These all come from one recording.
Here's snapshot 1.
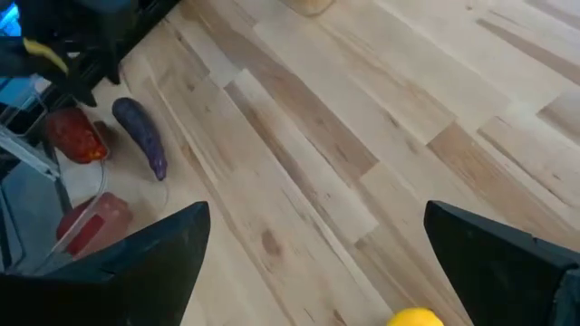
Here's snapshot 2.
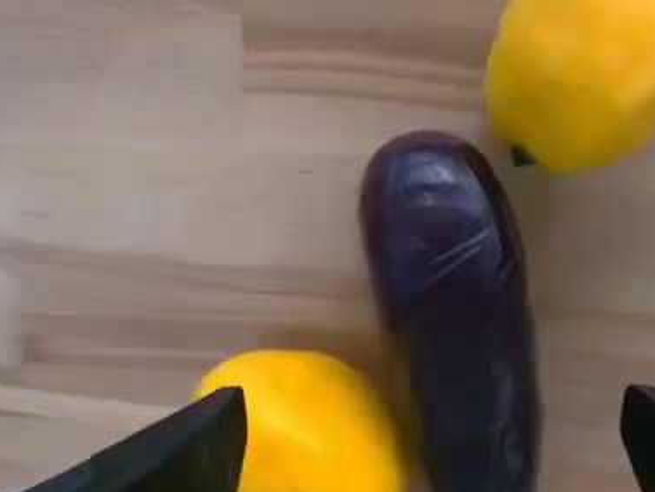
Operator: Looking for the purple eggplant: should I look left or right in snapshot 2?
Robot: right
